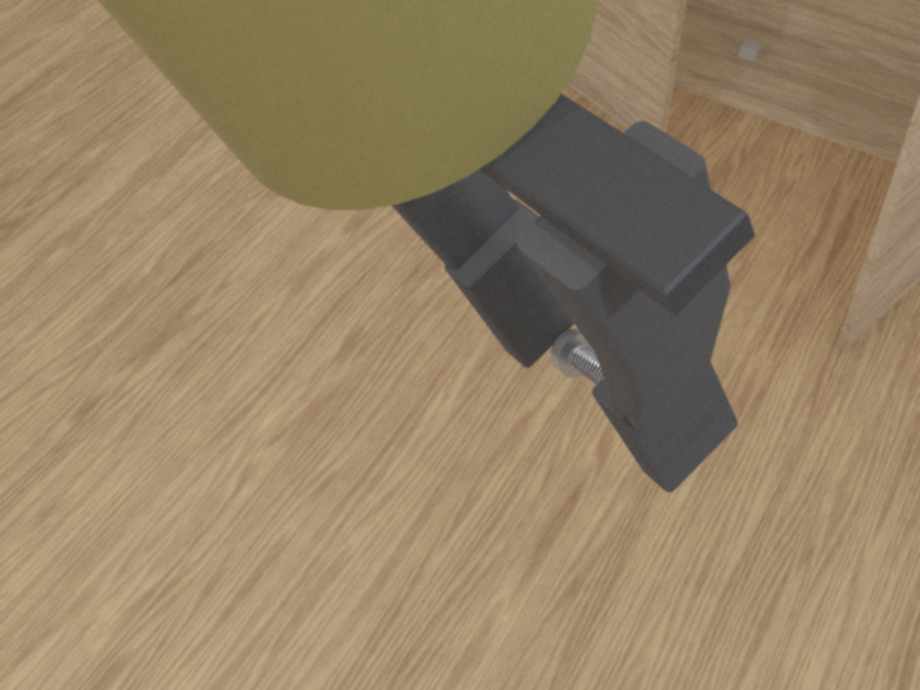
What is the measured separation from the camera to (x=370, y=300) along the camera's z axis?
160.2 centimetres

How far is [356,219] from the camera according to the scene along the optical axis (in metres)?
1.716

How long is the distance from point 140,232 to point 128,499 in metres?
0.472

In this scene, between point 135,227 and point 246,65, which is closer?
point 246,65

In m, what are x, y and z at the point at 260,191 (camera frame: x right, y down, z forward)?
(-0.293, -0.225, 1.759)

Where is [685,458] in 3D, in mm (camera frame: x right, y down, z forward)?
(47, 24, 250)

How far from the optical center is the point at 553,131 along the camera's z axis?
161 millimetres

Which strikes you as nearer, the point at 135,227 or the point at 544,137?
the point at 544,137

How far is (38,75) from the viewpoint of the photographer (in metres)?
1.965

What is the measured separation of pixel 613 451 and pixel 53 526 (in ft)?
2.135

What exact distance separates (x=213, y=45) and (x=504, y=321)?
137 millimetres

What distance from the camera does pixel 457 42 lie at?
14.5 centimetres

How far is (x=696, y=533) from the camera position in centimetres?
134.5

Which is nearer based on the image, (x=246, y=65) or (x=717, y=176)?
(x=246, y=65)

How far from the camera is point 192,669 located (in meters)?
1.229

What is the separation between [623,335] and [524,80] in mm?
39

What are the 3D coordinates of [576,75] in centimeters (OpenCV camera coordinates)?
(18.6, -43.0, 191.3)

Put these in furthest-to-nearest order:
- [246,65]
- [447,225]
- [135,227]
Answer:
[135,227] → [447,225] → [246,65]

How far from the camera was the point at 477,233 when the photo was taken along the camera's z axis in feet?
0.836

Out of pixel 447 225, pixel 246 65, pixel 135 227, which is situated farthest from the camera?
pixel 135 227

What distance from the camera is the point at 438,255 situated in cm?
25.7

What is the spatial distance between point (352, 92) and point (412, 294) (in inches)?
57.72

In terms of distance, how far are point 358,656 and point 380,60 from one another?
115.8 cm
